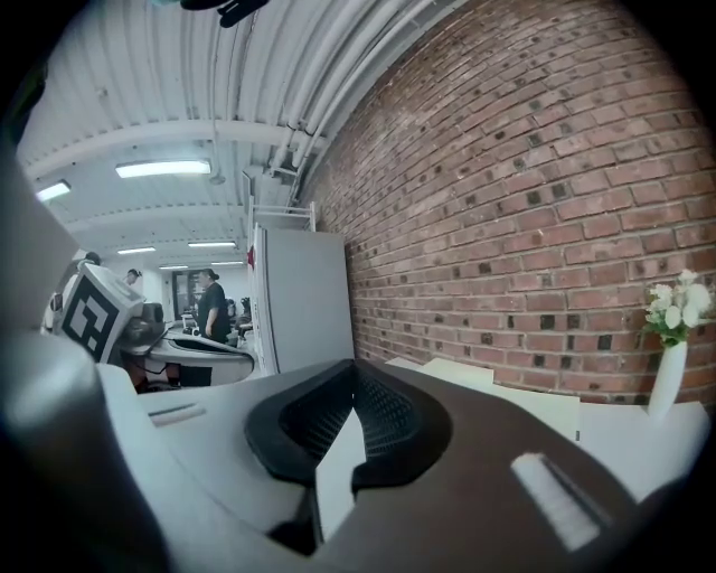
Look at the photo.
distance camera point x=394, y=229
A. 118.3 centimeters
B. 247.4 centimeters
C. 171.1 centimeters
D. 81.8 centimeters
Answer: D
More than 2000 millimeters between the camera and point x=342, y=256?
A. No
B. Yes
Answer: A
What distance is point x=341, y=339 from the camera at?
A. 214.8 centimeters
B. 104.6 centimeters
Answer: B
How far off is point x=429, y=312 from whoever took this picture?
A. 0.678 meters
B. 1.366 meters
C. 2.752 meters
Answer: A
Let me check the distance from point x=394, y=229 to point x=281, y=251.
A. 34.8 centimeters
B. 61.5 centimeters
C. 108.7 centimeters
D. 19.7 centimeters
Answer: B
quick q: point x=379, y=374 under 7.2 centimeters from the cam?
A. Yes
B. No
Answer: B
